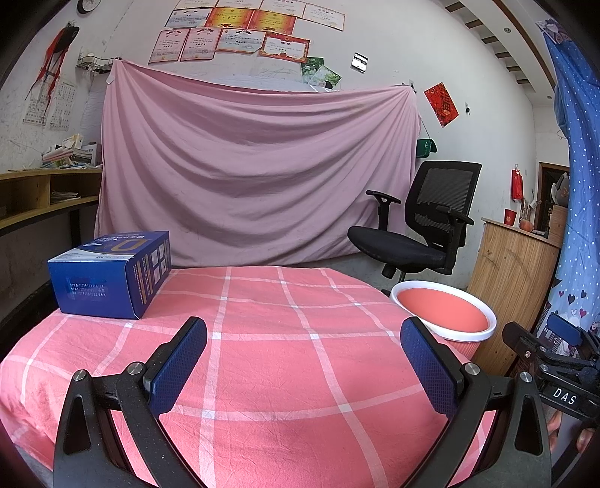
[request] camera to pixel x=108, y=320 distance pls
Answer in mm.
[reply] 188
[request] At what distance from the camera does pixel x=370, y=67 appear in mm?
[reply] 1070
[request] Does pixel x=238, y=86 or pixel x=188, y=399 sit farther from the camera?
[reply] pixel x=238, y=86
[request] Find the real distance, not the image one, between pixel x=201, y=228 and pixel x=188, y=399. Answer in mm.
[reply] 1029
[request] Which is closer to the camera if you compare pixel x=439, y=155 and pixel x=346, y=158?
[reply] pixel x=346, y=158
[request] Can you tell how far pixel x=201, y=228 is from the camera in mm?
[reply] 1053
